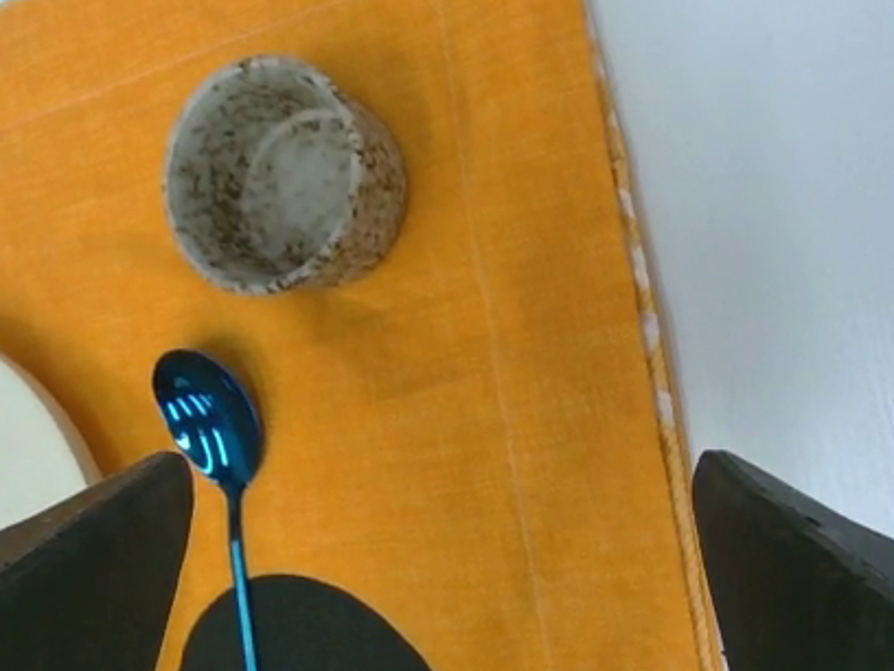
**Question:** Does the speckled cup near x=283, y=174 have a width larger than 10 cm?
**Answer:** no

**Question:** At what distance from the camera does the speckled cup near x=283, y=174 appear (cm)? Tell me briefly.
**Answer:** Depth: 29.1 cm.

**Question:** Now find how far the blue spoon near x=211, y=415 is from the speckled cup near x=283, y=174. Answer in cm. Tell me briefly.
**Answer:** I get 8.5 cm.

